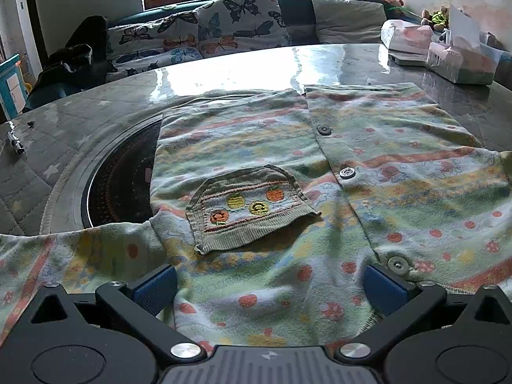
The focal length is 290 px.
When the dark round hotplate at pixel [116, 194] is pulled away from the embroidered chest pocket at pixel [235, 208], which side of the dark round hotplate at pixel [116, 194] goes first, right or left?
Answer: left
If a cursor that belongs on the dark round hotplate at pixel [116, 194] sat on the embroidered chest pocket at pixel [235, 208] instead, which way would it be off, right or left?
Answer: right
